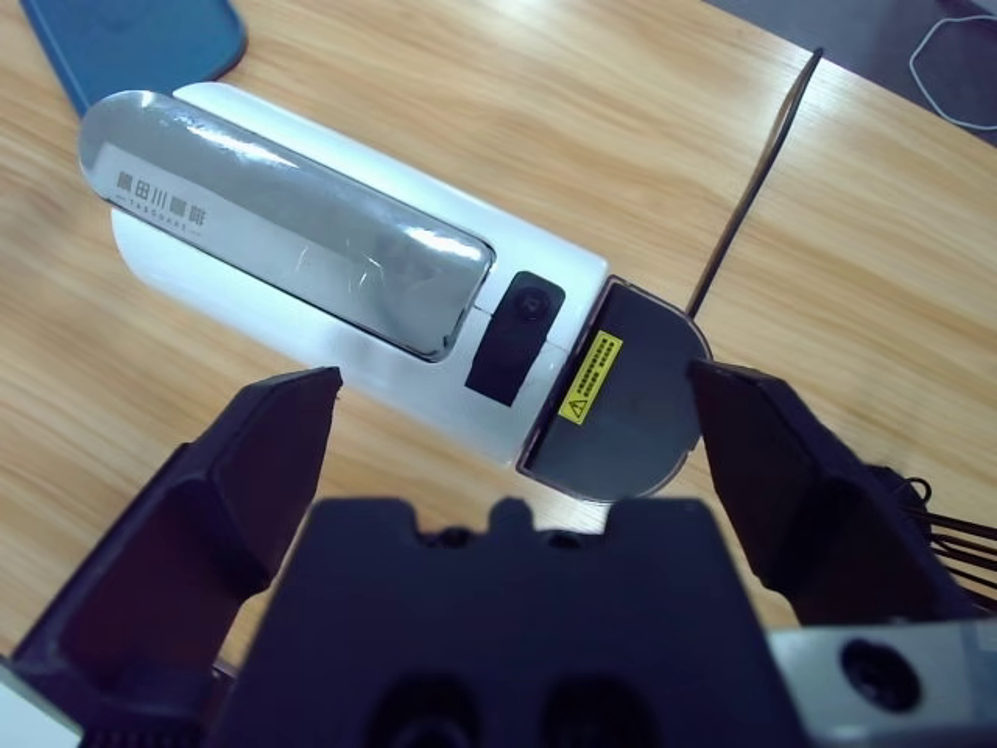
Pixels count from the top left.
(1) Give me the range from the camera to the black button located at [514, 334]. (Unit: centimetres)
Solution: About 16.8 cm
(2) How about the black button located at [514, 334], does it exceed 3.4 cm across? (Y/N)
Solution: N
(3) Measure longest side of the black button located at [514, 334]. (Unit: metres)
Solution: About 0.048 m
